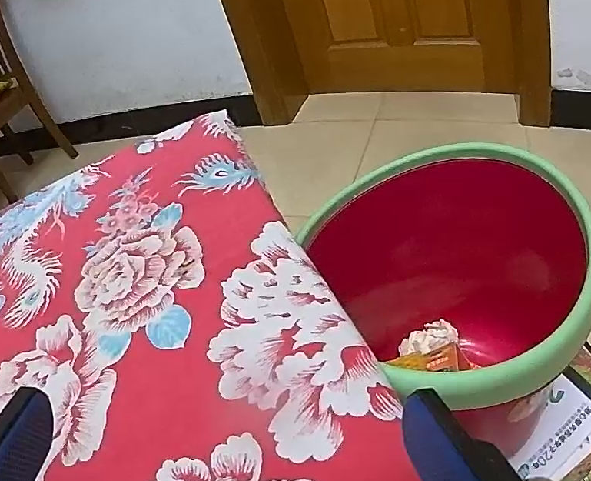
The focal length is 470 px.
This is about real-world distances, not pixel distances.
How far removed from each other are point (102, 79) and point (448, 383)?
1855mm

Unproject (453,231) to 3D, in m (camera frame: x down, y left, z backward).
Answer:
(-0.010, -0.157, -0.453)

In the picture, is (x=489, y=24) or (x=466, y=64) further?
(x=466, y=64)

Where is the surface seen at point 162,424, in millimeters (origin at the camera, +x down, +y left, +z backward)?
(104, 73, -246)

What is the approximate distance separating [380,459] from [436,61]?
153.2 centimetres

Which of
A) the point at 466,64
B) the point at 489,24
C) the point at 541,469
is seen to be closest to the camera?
the point at 541,469

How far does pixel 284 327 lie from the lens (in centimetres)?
28.1

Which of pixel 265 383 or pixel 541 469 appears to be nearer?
pixel 265 383

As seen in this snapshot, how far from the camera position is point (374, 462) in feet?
0.678

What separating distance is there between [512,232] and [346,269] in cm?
16.5

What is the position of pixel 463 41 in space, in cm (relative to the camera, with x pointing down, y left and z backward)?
(-65.4, -57.2, -140.9)

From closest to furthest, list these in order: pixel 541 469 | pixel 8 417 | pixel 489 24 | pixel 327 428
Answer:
1. pixel 8 417
2. pixel 327 428
3. pixel 541 469
4. pixel 489 24

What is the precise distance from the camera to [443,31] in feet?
4.628

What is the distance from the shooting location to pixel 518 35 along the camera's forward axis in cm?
122.9

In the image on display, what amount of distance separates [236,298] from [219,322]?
0.021m

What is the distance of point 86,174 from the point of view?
51.0 cm

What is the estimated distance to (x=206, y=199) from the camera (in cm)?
40.3

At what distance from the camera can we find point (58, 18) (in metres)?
1.548

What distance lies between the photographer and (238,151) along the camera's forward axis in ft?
1.508

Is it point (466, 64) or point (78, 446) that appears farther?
point (466, 64)

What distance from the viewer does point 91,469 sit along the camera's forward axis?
230 millimetres

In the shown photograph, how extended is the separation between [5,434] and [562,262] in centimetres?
39.7

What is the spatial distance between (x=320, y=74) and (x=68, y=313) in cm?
151.9
